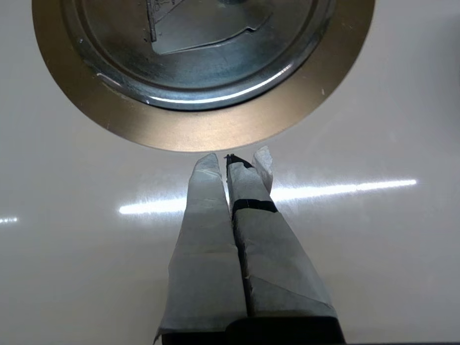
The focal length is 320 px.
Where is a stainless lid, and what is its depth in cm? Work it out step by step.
Position in the image: (190, 55)
Edge pixels: (80, 55), (308, 55)
Size in the image = 308 - 80 = 228 px
True size ≈ 19.2 cm
Depth = focal length * true size / size in the image = 320 * 19.2 / 228 = 26.9 cm
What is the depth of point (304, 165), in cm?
25.2
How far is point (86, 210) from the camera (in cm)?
25.6
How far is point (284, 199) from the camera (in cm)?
25.1
